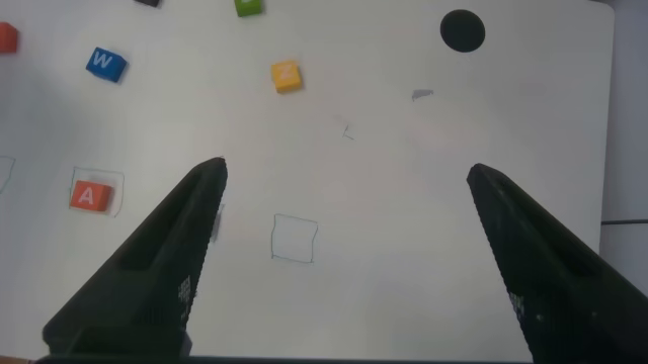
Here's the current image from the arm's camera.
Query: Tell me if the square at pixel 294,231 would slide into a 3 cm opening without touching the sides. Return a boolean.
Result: False
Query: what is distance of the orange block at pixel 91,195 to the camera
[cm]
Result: Around 35.1 cm.
